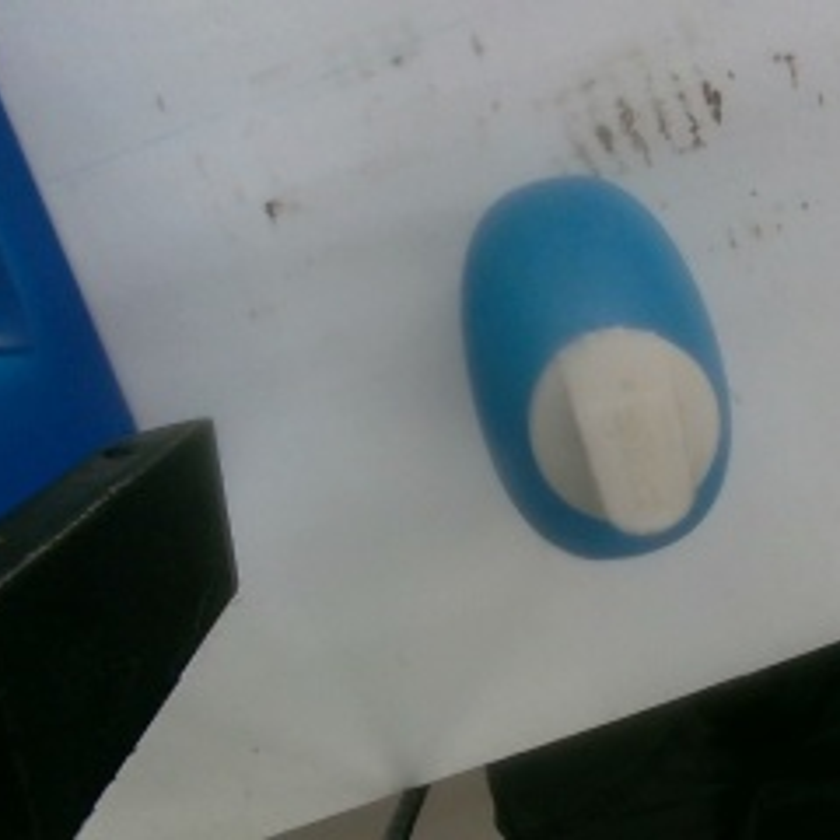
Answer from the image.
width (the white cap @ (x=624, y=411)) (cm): 3
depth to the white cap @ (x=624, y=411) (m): 0.12
